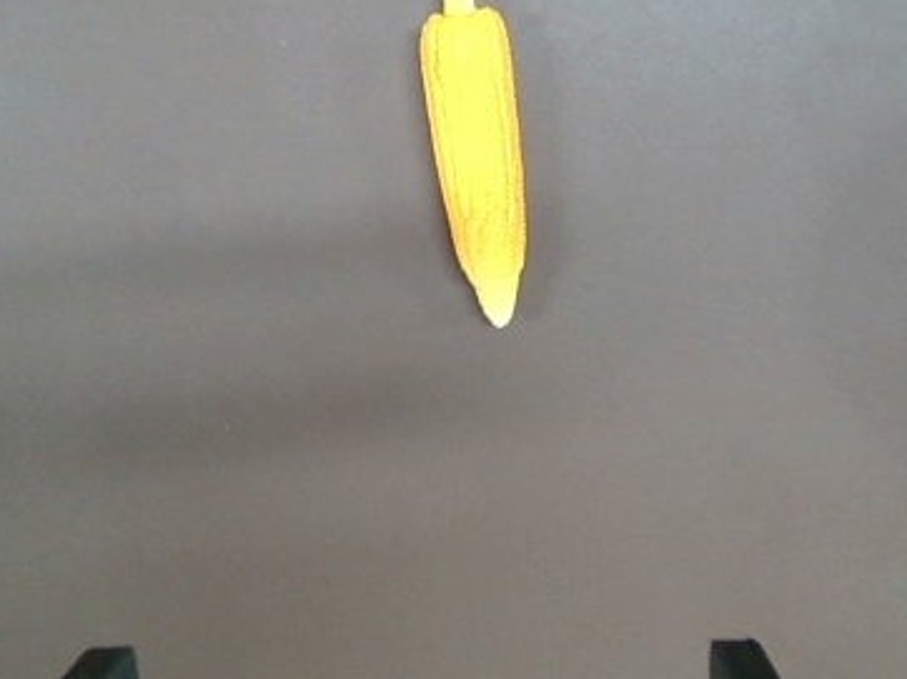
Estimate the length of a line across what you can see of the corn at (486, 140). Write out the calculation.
True span ≈ 4.6 cm
Edges: (435, 146), (517, 137)
Span in the image = √((517 - 435)² + (146 - 137)²) = 82 px
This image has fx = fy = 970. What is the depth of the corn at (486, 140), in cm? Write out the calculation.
Distance from the camera = focal length · true span / span in the image = 970 · 4.6 / 82 = 54.4 cm
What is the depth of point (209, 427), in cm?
62.2
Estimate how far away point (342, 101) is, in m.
0.58
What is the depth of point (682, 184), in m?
0.58
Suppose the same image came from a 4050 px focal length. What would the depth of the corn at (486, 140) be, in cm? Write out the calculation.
Distance from the camera = focal length · true span / span in the image = 4050 · 4.6 / 82 = 227.2 cm
